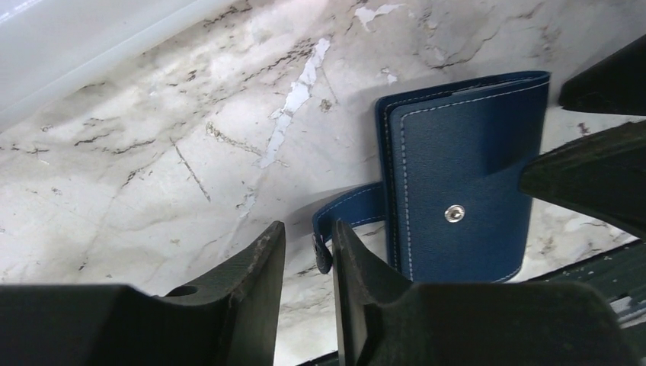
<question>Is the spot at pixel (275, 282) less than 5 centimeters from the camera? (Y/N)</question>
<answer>N</answer>
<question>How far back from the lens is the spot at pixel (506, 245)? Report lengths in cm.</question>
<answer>approximately 16.4 centimeters</answer>
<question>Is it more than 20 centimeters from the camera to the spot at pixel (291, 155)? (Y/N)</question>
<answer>N</answer>
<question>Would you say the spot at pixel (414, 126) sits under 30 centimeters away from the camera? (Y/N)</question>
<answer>Y</answer>
